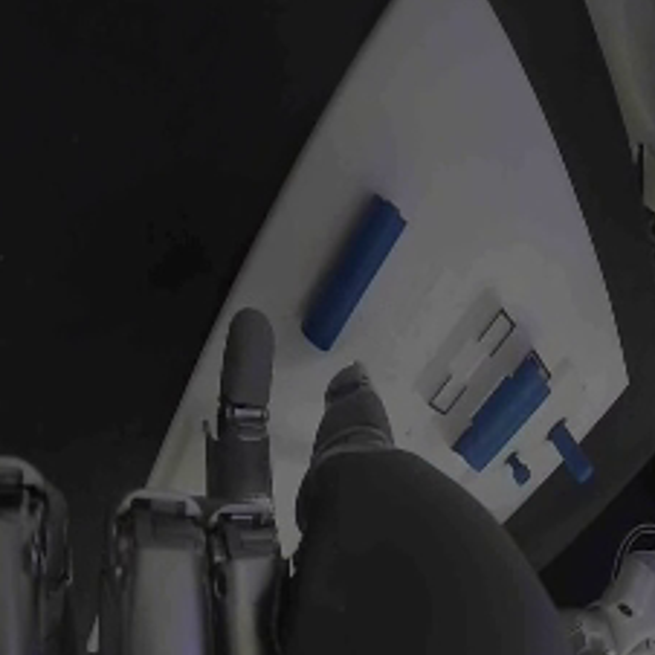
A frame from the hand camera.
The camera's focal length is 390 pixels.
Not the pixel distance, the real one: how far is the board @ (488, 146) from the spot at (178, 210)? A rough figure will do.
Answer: roughly 12 centimetres
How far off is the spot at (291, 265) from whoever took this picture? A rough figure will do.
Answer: The depth is 15 centimetres.
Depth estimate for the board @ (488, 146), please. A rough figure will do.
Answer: I'd estimate 16 centimetres.
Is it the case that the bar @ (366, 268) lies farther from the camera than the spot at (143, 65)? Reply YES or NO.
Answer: YES
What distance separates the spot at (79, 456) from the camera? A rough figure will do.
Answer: Somewhere near 15 centimetres.
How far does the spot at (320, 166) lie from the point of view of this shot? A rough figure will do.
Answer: That's 14 centimetres.
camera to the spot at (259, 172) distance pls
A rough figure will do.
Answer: 13 centimetres.
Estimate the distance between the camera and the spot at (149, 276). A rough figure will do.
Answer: About 13 centimetres from the camera.
